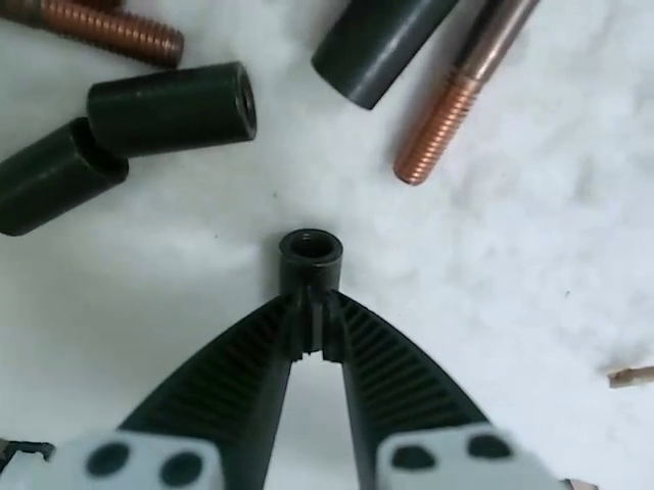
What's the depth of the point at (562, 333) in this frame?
Close to 5.7 in.
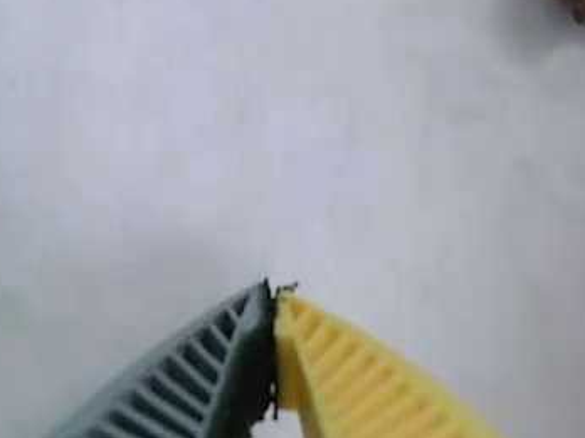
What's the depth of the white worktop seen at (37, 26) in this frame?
Close to 6.2 in.
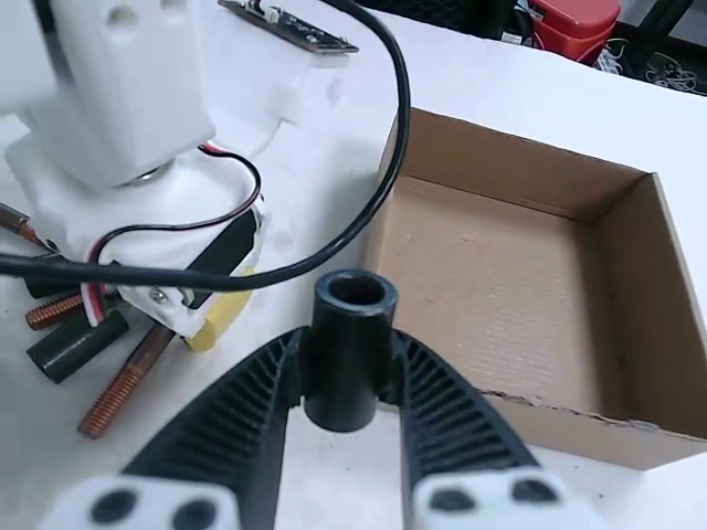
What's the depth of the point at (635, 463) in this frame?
Close to 8.7 in.
